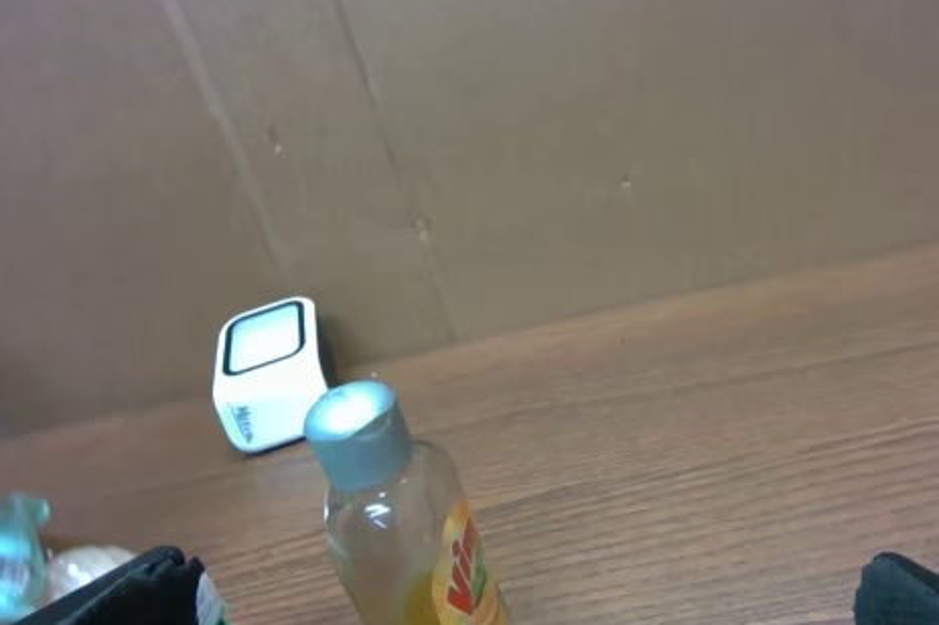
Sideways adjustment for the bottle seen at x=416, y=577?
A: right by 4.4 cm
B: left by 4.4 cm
B
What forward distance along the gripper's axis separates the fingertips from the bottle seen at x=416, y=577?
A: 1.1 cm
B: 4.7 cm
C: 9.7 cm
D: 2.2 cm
C
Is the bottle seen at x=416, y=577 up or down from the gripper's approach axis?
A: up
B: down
B
